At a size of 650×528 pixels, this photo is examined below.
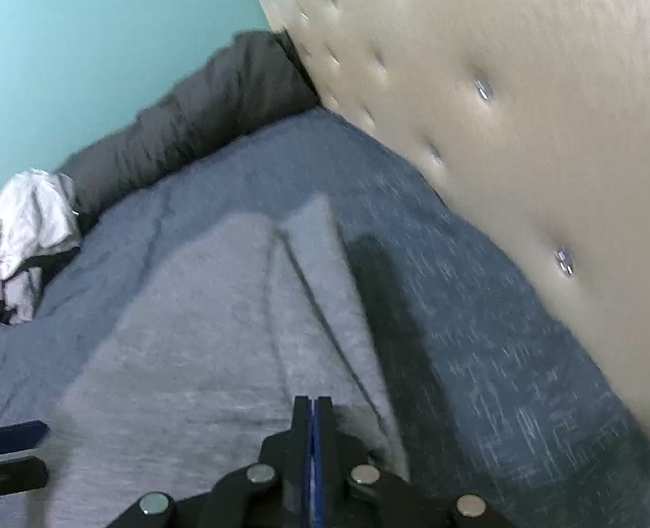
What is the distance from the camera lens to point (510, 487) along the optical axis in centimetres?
13.5

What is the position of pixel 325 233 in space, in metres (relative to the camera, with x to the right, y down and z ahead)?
(0.000, -0.022, 0.248)

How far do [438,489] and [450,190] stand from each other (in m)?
0.280

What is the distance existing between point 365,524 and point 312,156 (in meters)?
0.549

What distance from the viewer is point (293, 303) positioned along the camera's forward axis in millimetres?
200

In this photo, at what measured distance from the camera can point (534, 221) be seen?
8.16 inches

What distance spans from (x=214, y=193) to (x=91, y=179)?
47.1 cm

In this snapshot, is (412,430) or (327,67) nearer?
(412,430)

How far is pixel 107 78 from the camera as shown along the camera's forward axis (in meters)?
0.852

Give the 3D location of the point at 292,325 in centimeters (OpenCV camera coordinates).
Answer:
(-1.8, 3.4, 18.6)

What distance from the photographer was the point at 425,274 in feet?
0.905

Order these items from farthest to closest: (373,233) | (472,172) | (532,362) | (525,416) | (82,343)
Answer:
(82,343) → (373,233) → (472,172) → (532,362) → (525,416)

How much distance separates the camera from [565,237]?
0.177 meters

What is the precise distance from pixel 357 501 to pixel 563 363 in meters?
0.191

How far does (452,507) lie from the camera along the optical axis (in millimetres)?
58

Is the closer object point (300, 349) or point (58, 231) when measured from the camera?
point (300, 349)

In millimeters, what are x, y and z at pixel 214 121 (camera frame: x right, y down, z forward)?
(-250, -341, 712)

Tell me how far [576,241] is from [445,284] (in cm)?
11.6

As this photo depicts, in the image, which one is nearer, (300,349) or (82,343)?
(300,349)

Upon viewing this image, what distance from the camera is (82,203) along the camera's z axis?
757mm

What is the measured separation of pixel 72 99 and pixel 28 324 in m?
0.823

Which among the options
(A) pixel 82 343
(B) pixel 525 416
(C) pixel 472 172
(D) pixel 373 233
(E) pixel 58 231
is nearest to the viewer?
(B) pixel 525 416

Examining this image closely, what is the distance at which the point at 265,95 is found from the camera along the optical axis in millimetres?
690
